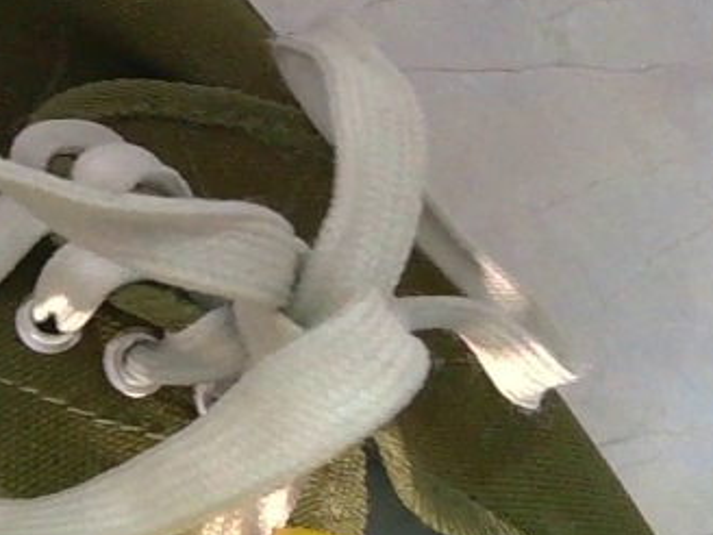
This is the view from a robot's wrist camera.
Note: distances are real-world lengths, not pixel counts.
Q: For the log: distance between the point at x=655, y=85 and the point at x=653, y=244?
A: 4.3 cm
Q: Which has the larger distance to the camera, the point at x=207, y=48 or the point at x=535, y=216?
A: the point at x=535, y=216
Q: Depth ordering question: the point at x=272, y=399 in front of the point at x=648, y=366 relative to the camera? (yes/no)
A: yes
